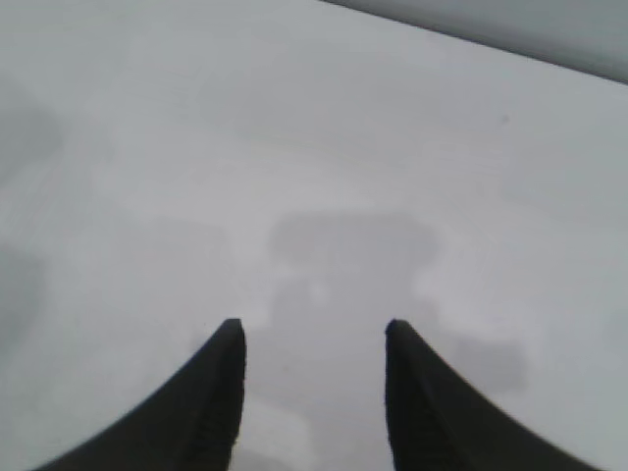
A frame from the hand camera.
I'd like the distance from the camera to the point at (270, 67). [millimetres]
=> 318 millimetres.
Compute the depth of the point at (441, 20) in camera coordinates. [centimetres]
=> 34.2 centimetres.
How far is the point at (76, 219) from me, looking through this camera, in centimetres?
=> 30.2 centimetres.
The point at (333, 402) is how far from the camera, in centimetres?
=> 27.4 centimetres.
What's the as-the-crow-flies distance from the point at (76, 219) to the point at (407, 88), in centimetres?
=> 21.5 centimetres.
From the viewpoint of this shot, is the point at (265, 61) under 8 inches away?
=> No.
